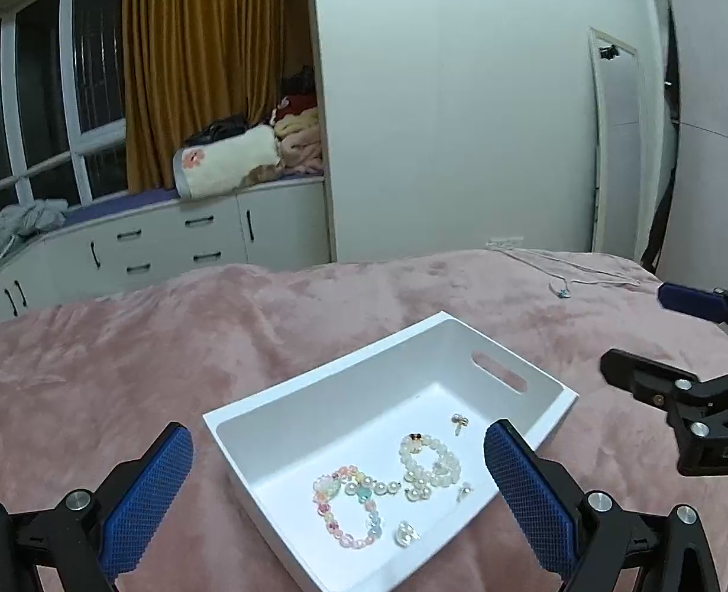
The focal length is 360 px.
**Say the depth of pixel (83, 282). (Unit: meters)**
Depth: 1.397 m.

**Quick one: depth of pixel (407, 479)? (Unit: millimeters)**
That's 319 mm.

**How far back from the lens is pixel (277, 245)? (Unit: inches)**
Pixel (277, 245) sits about 60.9 in away.

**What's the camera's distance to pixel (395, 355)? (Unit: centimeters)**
36.5 cm or so.

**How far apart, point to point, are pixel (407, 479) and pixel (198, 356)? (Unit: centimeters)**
The distance is about 28.5 cm.

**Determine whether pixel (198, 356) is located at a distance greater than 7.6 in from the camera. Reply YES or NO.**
YES

